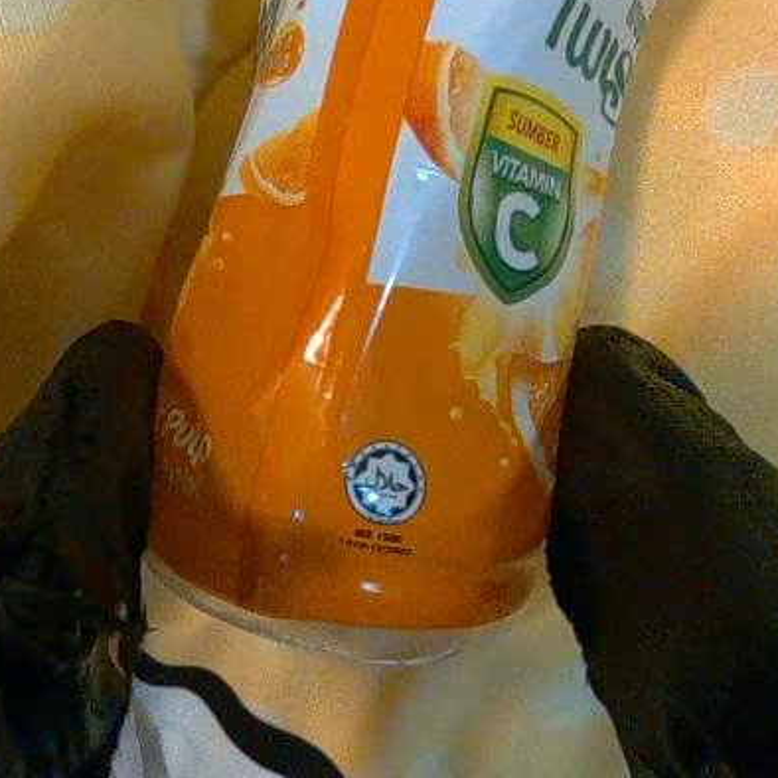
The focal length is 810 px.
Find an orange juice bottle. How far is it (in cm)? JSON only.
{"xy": [389, 226], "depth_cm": 7.5}
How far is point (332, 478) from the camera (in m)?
0.07
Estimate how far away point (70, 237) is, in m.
0.10
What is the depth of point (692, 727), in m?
0.06
